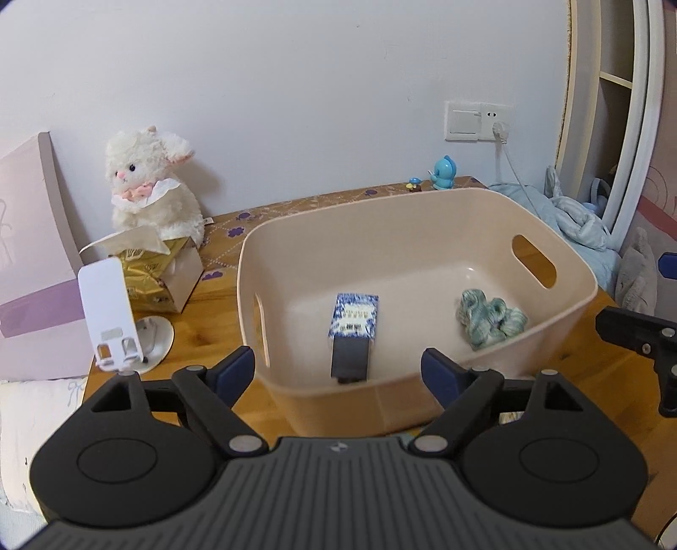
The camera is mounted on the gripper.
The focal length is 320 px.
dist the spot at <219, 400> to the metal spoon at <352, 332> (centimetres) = not in view
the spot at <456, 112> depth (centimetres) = 56.4
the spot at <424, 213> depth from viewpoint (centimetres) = 35.4
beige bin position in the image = <550, 237>
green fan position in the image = no green fan visible
